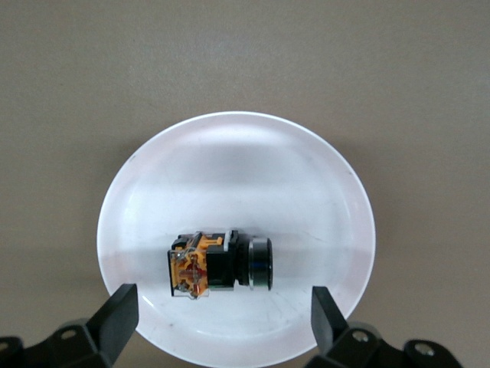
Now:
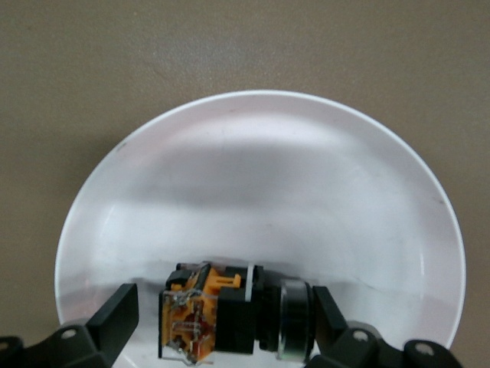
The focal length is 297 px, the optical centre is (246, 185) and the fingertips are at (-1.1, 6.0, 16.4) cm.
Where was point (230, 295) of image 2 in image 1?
[214, 249]
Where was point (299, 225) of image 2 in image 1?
[261, 199]
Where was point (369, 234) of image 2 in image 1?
[310, 201]
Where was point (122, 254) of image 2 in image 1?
[140, 233]
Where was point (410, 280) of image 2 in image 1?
[342, 232]
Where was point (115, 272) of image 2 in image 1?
[136, 245]
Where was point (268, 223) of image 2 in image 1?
[239, 200]
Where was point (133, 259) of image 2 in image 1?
[148, 235]
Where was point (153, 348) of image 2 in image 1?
[167, 292]
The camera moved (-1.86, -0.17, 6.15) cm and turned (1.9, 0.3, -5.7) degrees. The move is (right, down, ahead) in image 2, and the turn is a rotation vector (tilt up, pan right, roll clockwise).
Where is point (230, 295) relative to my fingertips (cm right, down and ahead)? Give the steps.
Match in image 1: (214, 249)
Lens distortion: small
Without the rotation = (214, 249) rotated by (-1.9, -0.3, 5.7) degrees = (205, 256)
Shift in y = 256 - 295 = -39 px
Pixels from centre = 256 - 185 = 71 px
Depth = (focal length · move down - pixels from centre · move ahead) / shift = (297 · (-0.17) - 71 · 6.15) / (-39) = (-50.49 - 436.65) / (-39) = -487.14 / (-39) = 12.5 cm
Right of the camera = (x - centre x) · depth / focal length = (230 - 246) · 12.5 / 297 = -0.7 cm
Down from the camera = (y - centre y) · depth / focal length = (295 - 185) · 12.5 / 297 = 4.6 cm
From the fingertips = (right, down, depth) - fingertips = (-0.7, 4.6, 12.5) - (-1.1, 6.0, 16.4) = (0.4, -1.4, -3.9) cm
Would the fingertips close on that exact spot? maybe
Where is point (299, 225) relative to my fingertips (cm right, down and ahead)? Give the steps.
Match in image 1: (261, 199)
Lens distortion: small
Without the rotation = (261, 199) rotated by (-1.9, -0.3, 5.7) degrees = (258, 210)
Shift in x = 258 - 299 = -41 px
Pixels from centre = 258 - 246 = 12 px
Depth = (focal length · move right - pixels from centre · move ahead) / shift = (297 · (-1.86) - 12 · 6.15) / (-41) = (-552.42 - 73.8) / (-41) = -626.22 / (-41) = 15.3 cm
Right of the camera = (x - centre x) · depth / focal length = (299 - 246) · 15.3 / 297 = 2.7 cm
Down from the camera = (y - centre y) · depth / focal length = (225 - 185) · 15.3 / 297 = 2.1 cm
From the fingertips = (right, down, depth) - fingertips = (2.7, 2.1, 15.3) - (-1.1, 6.0, 16.4) = (3.8, -3.9, -1.1) cm
Would the fingertips close on that exact spot? no
